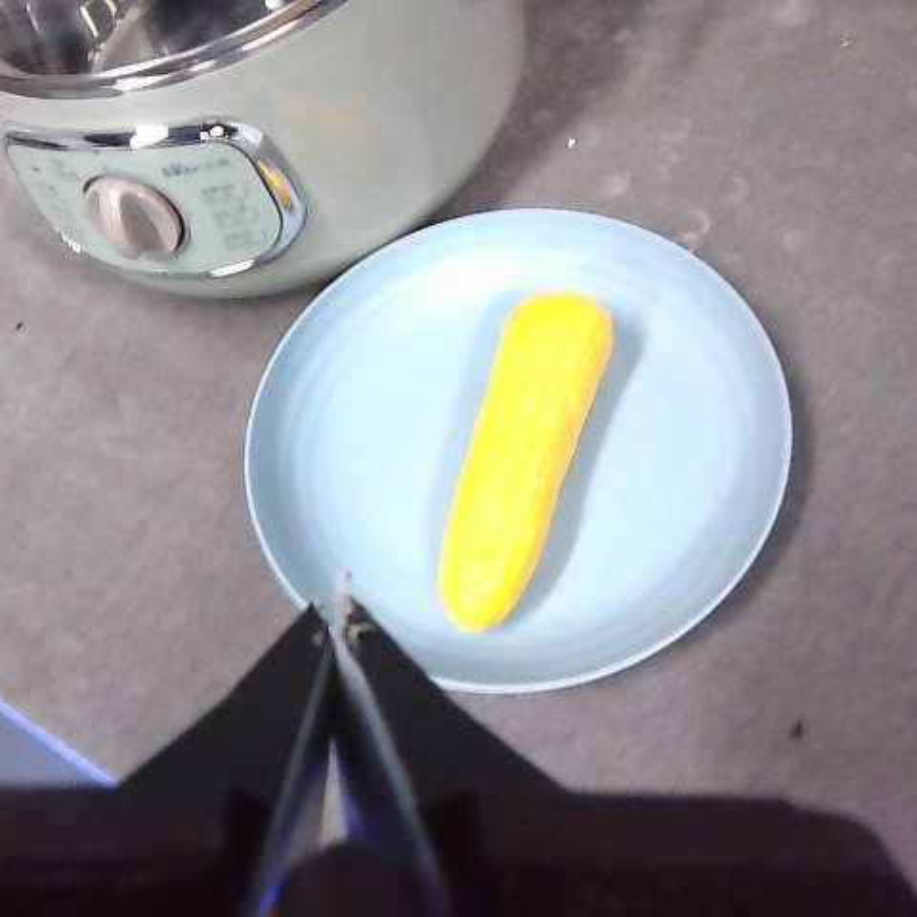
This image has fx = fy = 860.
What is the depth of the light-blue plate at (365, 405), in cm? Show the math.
Physical span ≈ 19.7 cm
Opposite edges: (300, 319), (745, 568)
Span in the image = √((745 - 300)² + (568 - 319)²) = 510 px
Distance from the camera = focal length · physical span / span in the image = 860 · 19.7 / 510 = 33.2 cm
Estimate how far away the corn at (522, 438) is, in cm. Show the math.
Physical span ≈ 13.2 cm
Opposite edges: (458, 624), (573, 292)
Span in the image = √((573 - 458)² + (624 - 292)²) = 351 px
Distance from the camera = focal length · physical span / span in the image = 860 · 13.2 / 351 = 32.3 cm
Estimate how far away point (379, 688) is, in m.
0.100
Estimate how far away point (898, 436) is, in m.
0.307
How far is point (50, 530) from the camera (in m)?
0.386
